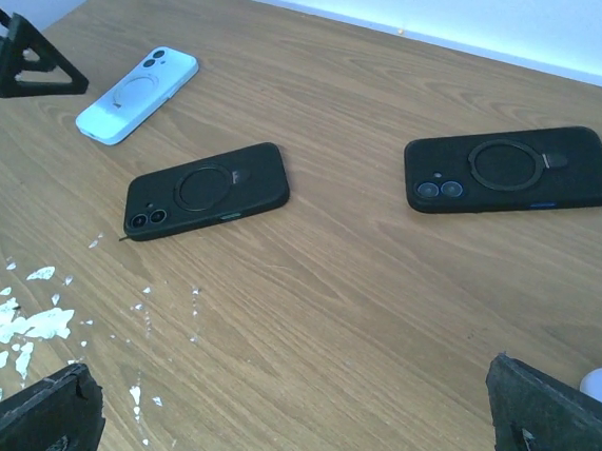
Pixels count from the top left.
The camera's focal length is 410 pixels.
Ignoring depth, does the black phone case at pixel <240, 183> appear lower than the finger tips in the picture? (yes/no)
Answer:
No.
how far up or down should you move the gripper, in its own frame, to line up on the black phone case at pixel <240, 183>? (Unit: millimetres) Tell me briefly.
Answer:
Shift 43 mm down.
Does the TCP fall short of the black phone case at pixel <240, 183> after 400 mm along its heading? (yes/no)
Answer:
No.
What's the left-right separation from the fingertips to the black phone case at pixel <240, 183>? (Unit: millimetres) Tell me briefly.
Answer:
Roughly 47 mm left.
